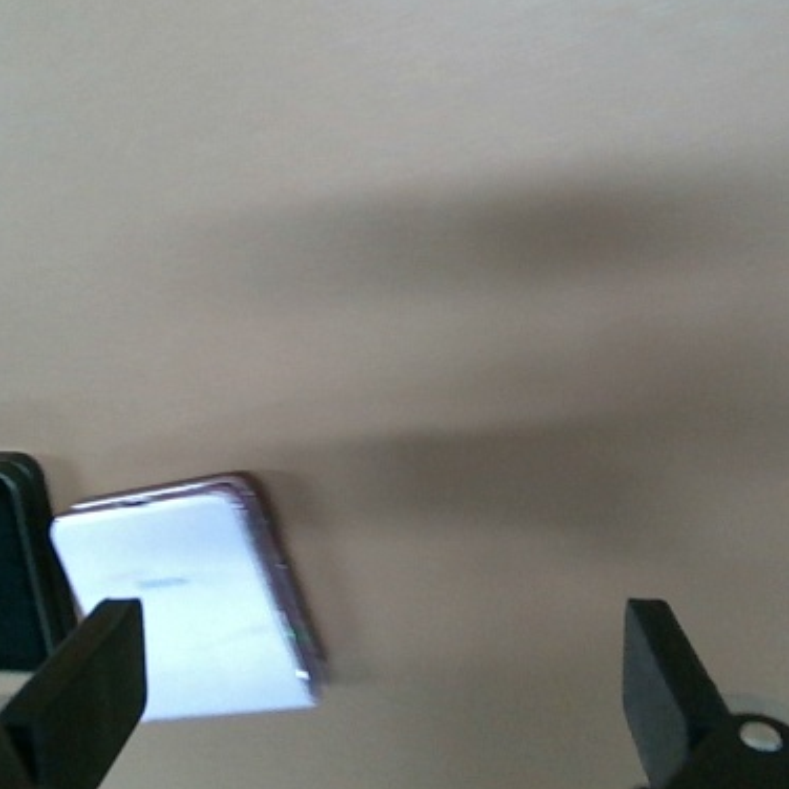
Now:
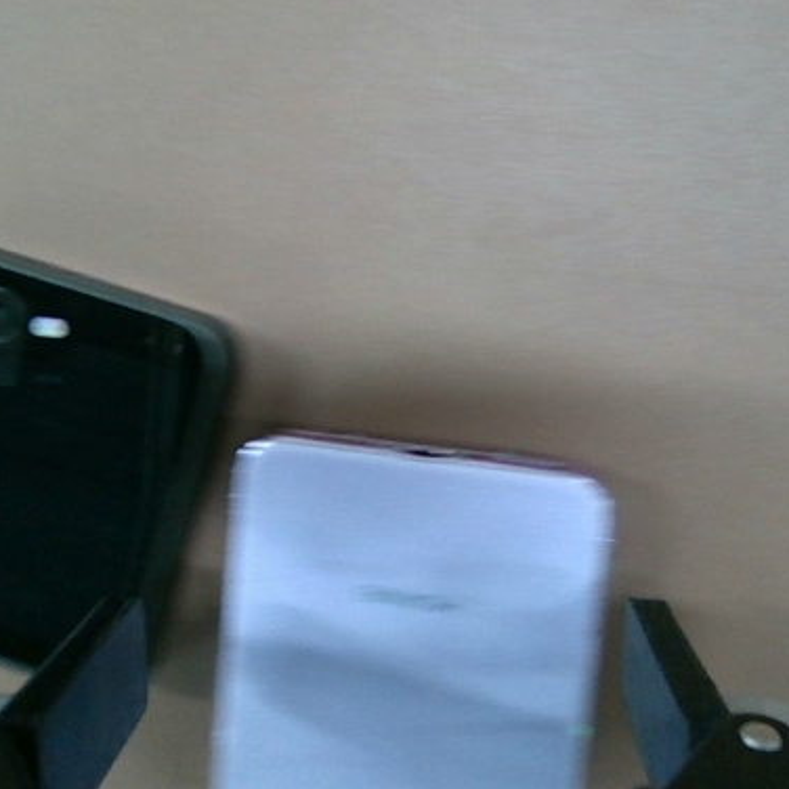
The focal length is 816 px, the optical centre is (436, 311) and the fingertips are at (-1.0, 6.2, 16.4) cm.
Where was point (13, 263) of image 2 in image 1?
out of view
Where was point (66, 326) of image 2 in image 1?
out of view
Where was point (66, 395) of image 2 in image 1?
out of view
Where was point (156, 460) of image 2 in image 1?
[10, 547]
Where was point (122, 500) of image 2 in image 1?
[6, 573]
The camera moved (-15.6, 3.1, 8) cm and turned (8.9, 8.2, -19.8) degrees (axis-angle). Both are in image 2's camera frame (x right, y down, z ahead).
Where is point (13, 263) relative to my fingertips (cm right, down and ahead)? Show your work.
In image 1: out of view, so can't triangulate
Estimated depth: about 16.7 cm
Right of the camera = (x - centre x) * depth / focal length = (13 - 436) * 16.7 / 816 = -8.7 cm
Down from the camera = (y - centre y) * depth / focal length = (263 - 311) * 16.7 / 816 = -1.0 cm
From the fingertips = (right, down, depth) - fingertips = (-8.7, -1.0, 16.7) - (-1.0, 6.2, 16.4) = (-7.7, -7.2, 0.3) cm
Between the fingers? no
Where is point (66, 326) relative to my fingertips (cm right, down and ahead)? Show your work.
In image 1: out of view, so can't triangulate
Estimated depth: about 16.5 cm
Right of the camera = (x - centre x) * depth / focal length = (66 - 436) * 16.5 / 816 = -7.5 cm
Down from the camera = (y - centre y) * depth / focal length = (326 - 311) * 16.5 / 816 = 0.3 cm
From the fingertips = (right, down, depth) - fingertips = (-7.5, 0.3, 16.5) - (-1.0, 6.2, 16.4) = (-6.5, -5.9, 0.1) cm
Between the fingers? no
